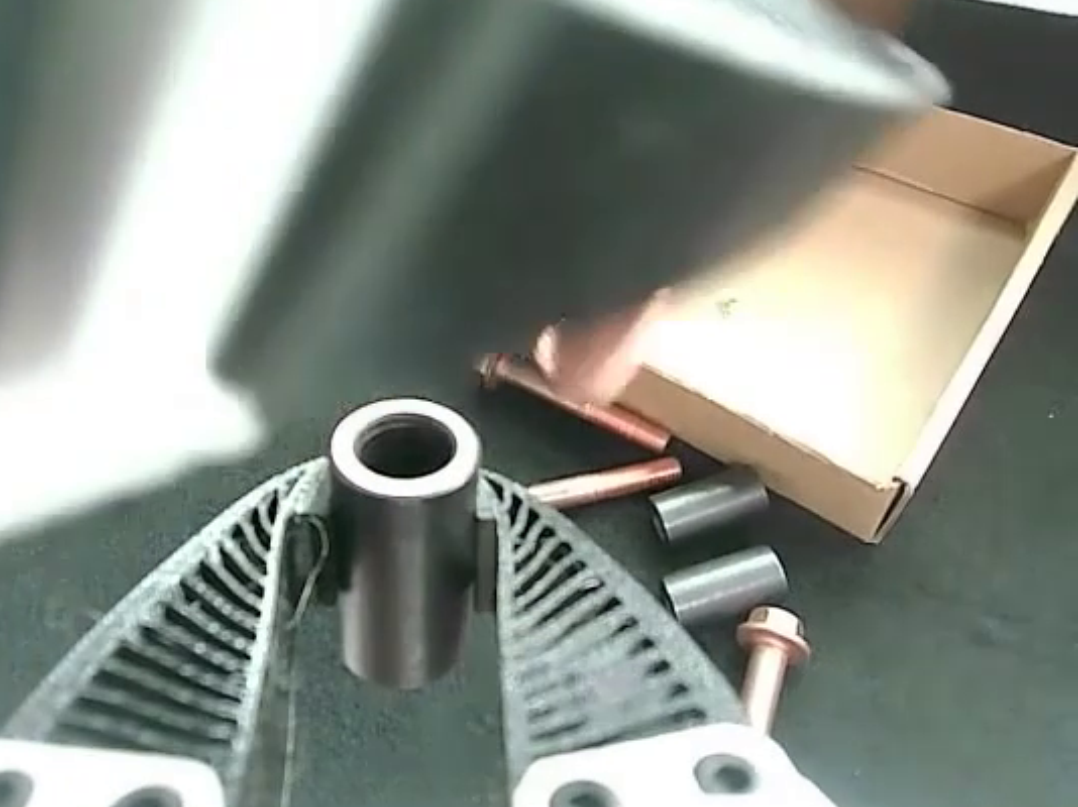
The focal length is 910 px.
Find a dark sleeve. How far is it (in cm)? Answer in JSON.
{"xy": [402, 543], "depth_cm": 11.9}
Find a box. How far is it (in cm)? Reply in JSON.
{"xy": [879, 356], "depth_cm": 33.9}
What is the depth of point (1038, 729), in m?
0.26
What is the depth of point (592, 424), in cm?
35.1
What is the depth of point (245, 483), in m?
0.37
